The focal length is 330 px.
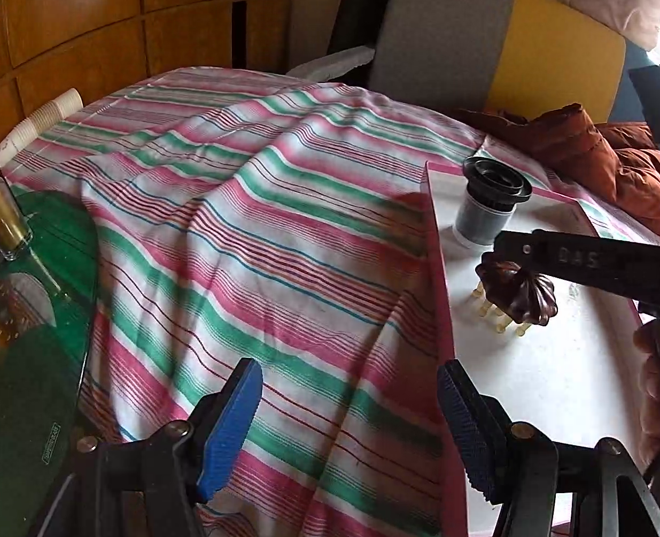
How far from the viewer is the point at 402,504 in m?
0.13

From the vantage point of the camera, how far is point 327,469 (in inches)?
5.44

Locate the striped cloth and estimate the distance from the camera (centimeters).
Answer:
(244, 235), 25.6 centimeters

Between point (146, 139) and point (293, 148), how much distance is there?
0.679 ft

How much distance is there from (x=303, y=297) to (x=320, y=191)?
122 millimetres

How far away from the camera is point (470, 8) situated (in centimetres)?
66.7

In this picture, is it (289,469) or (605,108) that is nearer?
(289,469)

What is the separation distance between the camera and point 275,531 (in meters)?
0.12

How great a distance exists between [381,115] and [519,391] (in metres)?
0.40

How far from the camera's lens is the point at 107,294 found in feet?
0.63

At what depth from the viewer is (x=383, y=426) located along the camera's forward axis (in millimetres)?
158

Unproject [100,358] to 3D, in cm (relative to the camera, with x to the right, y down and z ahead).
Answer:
(-15.0, 5.7, 17.0)

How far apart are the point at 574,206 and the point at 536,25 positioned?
30.27 inches

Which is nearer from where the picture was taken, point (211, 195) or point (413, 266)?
point (413, 266)

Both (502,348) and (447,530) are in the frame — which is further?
(502,348)

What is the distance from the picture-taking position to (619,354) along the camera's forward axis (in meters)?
0.19

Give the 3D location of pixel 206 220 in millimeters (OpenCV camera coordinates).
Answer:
(-101, -39, 253)

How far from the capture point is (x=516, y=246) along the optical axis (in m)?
0.17
